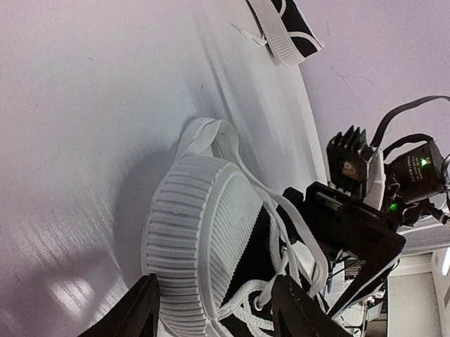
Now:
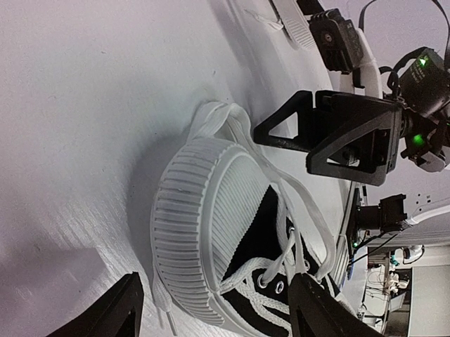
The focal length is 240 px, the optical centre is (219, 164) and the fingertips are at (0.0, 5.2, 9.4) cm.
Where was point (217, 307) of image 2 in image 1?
[214, 334]
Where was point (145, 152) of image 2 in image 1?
[132, 169]
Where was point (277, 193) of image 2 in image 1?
[269, 213]
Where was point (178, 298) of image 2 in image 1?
[171, 325]
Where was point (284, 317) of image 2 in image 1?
out of view
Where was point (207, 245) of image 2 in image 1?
[205, 271]
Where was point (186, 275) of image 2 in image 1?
[182, 303]
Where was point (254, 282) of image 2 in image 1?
[251, 305]
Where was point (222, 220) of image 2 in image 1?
[220, 243]
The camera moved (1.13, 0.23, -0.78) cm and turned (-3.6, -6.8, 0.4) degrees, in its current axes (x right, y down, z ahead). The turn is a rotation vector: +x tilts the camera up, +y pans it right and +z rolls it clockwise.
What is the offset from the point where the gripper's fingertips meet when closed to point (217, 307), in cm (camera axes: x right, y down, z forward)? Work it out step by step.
Match in image 1: (214, 334)
Lens distortion: significant, but it mostly cancels in the depth
With the camera's turn undone = (214, 334) rotated by (3.6, 6.8, -0.4) degrees = (243, 313)
Shift in x = 243 - 217 = 26 px
Pixels from centre = 243 - 219 = 24 px
Depth = (focal length * move right - pixels from centre * move ahead) / shift = (240 * 1.13 - 24 * (-0.78)) / 26 = (271.2 - (-18.72)) / 26 = 289.92 / 26 = 11.2 cm
Right of the camera ~ -0.1 cm
Down from the camera ~ 7.6 cm
Offset = (right, down, depth) - fingertips = (-0.1, 7.6, 11.2) - (0.0, 5.2, 9.4) = (-0.1, 2.4, 1.8) cm
Would the fingertips close on that exact spot? no
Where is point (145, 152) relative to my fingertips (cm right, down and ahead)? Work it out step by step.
Match in image 1: (132, 169)
Lens distortion: small
With the camera's turn undone = (132, 169) rotated by (3.6, 6.8, -0.4) degrees = (163, 154)
Shift in x = 163 - 145 = 18 px
Pixels from centre = 163 - 219 = -56 px
Depth = (focal length * move right - pixels from centre * move ahead) / shift = (240 * 1.13 - (-56) * (-0.78)) / 18 = (271.2 - 43.68) / 18 = 227.52 / 18 = 12.6 cm
Right of the camera = (x - centre x) * depth / focal length = (145 - 219) * 12.6 / 240 = -3.9 cm
Down from the camera = (y - centre y) * depth / focal length = (152 - 164) * 12.6 / 240 = -0.6 cm
Offset = (right, down, depth) - fingertips = (-3.9, -0.6, 12.6) - (0.0, 5.2, 9.4) = (-3.9, -5.8, 3.2) cm
Would the fingertips close on that exact spot? no
